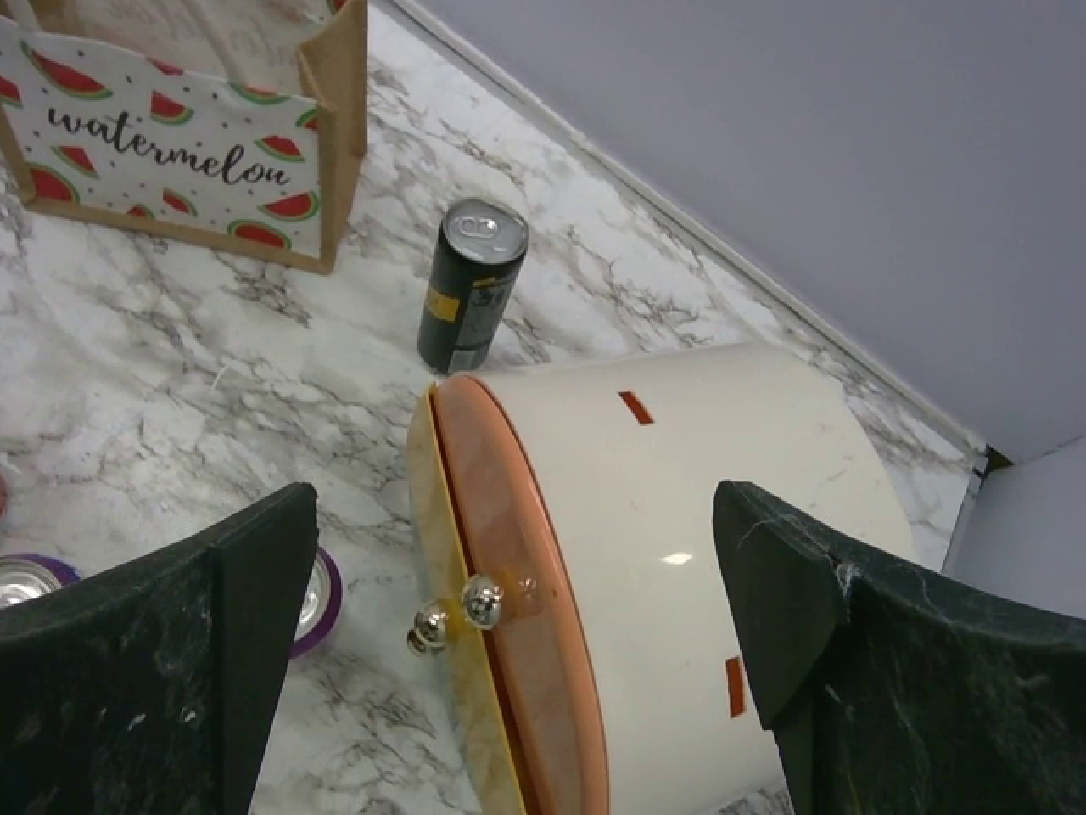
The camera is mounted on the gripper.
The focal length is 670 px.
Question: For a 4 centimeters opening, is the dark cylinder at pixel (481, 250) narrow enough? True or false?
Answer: False

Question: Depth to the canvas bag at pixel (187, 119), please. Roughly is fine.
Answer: 42 centimeters

